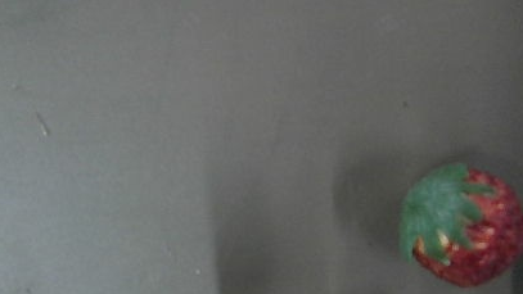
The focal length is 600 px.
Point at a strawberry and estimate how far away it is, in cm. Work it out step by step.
Pixel: (464, 227)
Opposite edges: (409, 191), (517, 256)
Size in the image = √((517 − 409)² + (256 − 191)²) = 126 px
Actual size ≈ 3.1 cm
Distance = focal length × actual size / size in the image = 600 × 3.1 / 126 = 14.8 cm
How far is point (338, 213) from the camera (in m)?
0.17
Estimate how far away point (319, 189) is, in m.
0.17
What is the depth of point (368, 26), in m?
0.16
